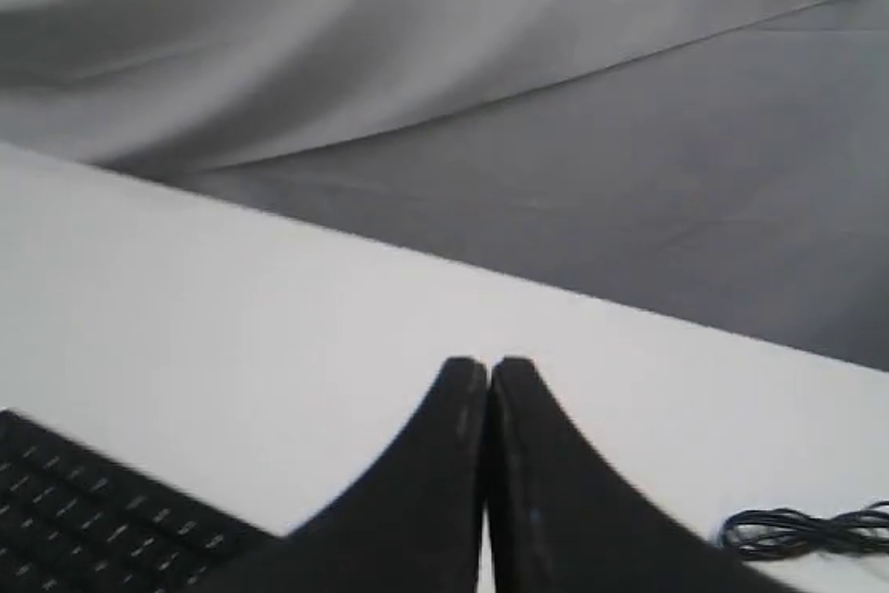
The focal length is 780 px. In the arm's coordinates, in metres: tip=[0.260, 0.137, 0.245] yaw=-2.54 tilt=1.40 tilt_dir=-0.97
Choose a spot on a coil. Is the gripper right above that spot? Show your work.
Coil: at (819, 528)
Where the gripper would land: below the image
Gap right in the image ~ 0.204 m
Gap up in the image ~ 0.221 m
Image right, in the arm's axes = (cos(yaw), sin(yaw)) = (cos(-2.54), sin(-2.54)) = (-0.824, -0.566)
Image up, in the arm's axes = (-sin(yaw), cos(yaw)) = (0.566, -0.824)
Move = gap right * image right + gap up * image up = 0.204 * (-0.824, -0.566) + 0.221 * (0.566, -0.824) = (-0.043, -0.298) m
New position = tip + move = (0.260, 0.137) + (-0.043, -0.298) = (0.217, -0.161) m
Distance to move = sqrt((-0.043)**2 + (-0.298)**2) = 0.301 m
Lined up (within 0.02 m)? 0.301 >= 0.02, so no
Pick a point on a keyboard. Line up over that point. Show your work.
Keyboard: at (65, 538)
Where the gripper would land: below the image
Gap right in the image ~ -0.209 m
Gap up in the image ~ 0.190 m
Image right, in the arm's axes = (cos(yaw), sin(yaw)) = (cos(-2.54), sin(-2.54)) = (-0.824, -0.566)
Image up, in the arm's axes = (-sin(yaw), cos(yaw)) = (0.566, -0.824)
Move = gap right * image right + gap up * image up = -0.209 * (-0.824, -0.566) + 0.190 * (0.566, -0.824) = (0.280, -0.038) m
New position = tip + move = (0.260, 0.137) + (0.280, -0.038) = (0.540, 0.099) m
Distance to move = sqrt(0.280**2 + (-0.038)**2) = 0.283 m
Lined up already (within 0.02 m)? 0.283 >= 0.02, so no
